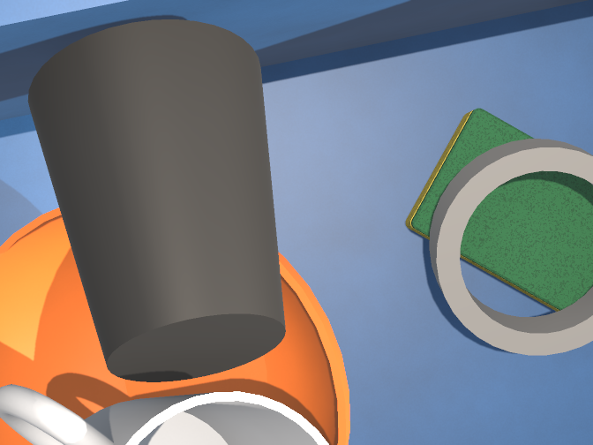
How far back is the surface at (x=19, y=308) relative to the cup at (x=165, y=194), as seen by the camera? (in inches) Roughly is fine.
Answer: Estimated 5in.
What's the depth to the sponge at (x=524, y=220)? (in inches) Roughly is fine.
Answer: Close to 21in.
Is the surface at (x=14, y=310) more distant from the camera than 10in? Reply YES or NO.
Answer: YES
